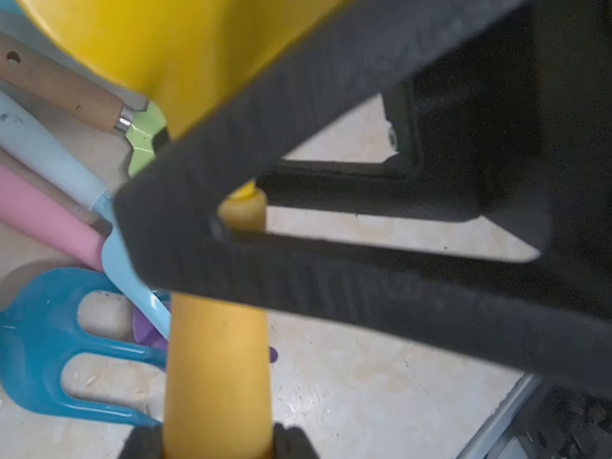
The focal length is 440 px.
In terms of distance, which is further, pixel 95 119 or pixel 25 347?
pixel 95 119

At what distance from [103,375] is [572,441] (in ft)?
1.158

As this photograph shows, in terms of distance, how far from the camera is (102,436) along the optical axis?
22.2 centimetres

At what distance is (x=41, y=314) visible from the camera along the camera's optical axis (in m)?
0.202

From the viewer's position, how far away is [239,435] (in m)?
0.079

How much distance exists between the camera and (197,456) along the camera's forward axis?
0.256ft

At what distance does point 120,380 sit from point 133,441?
17.0cm

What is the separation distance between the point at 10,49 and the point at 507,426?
0.417 m

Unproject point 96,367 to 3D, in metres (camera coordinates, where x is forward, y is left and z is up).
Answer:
(0.227, 0.115, -0.071)

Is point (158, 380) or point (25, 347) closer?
point (25, 347)

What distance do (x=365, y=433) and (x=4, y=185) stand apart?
0.264 meters

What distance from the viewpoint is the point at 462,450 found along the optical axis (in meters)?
0.357

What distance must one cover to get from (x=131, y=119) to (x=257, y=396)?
21.4cm

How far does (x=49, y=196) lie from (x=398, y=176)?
0.627 ft

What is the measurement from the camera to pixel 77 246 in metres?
0.220

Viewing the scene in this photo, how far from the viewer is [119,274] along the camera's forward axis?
8.67 inches

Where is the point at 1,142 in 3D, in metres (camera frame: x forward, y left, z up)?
(0.206, 0.167, 0.044)

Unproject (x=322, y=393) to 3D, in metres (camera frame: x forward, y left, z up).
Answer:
(0.300, -0.006, -0.097)

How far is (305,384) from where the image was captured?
29.5 cm

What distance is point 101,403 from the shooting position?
0.734 feet
